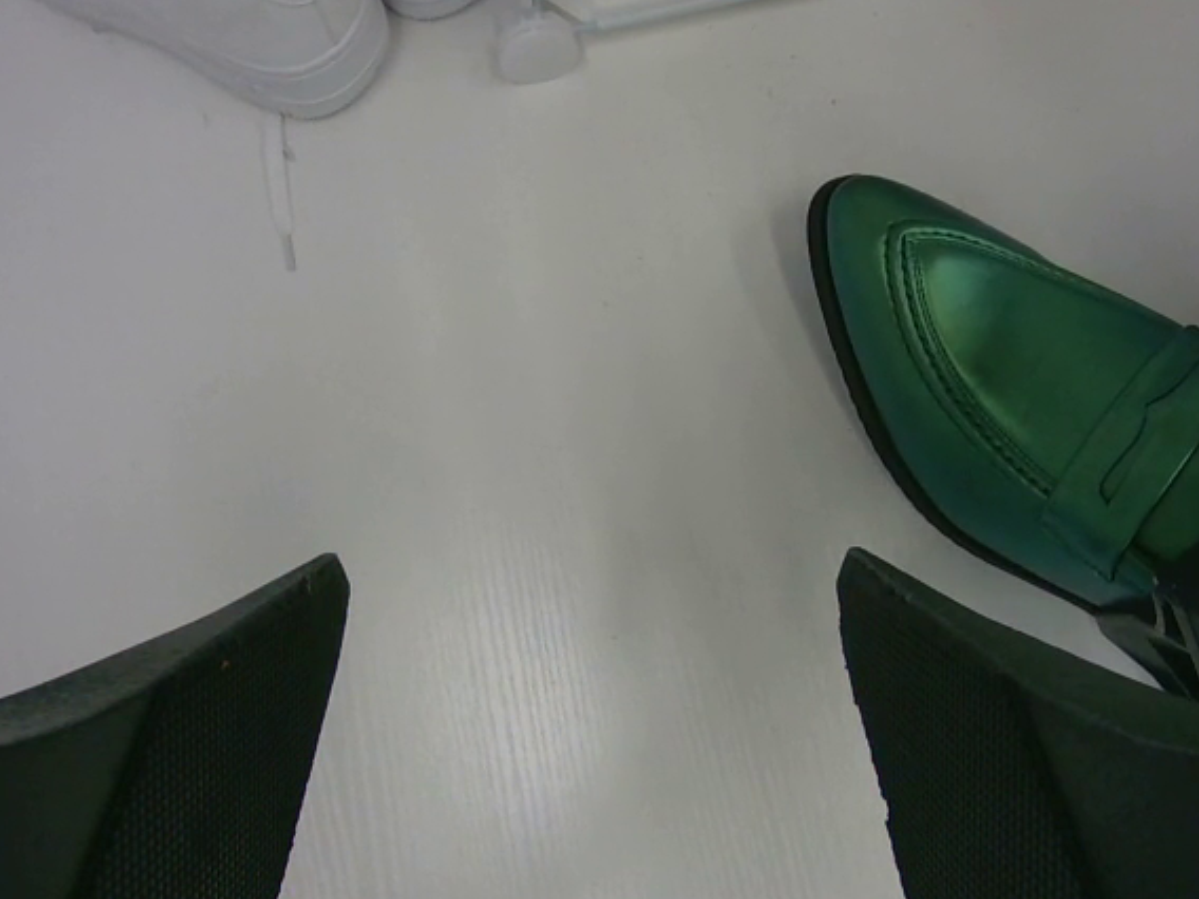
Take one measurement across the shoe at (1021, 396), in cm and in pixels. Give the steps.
True span ~ 10.9 cm
Edges: (953, 540), (1079, 277)
Span in the image = sqrt((1079 - 953)**2 + (540 - 277)**2) = 292 px
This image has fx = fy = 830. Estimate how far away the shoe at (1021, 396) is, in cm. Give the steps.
Distance from the camera = focal length * true span / span in the image = 830 * 10.9 / 292 = 31.0 cm
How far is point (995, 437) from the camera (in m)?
0.30
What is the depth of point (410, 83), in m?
0.39
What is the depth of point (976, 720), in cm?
9.3
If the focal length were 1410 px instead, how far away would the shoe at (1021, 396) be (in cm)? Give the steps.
Distance from the camera = focal length * true span / span in the image = 1410 * 10.9 / 292 = 52.6 cm
